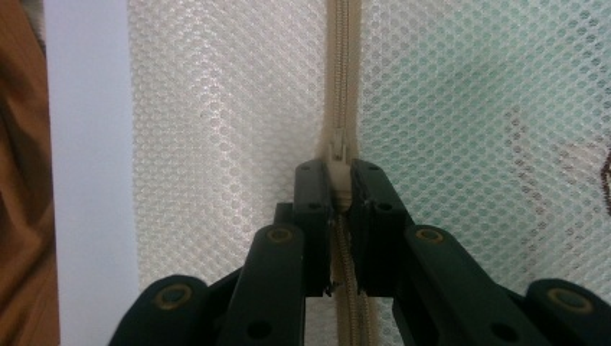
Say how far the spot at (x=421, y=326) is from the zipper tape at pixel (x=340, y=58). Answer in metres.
0.080 m
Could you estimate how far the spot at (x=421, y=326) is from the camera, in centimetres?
6.3 cm
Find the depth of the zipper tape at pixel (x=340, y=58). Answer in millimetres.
103 mm
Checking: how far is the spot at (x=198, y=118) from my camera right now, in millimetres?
127 mm
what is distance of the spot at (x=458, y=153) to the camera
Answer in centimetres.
12.4 cm
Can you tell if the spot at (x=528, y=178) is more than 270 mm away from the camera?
Nope
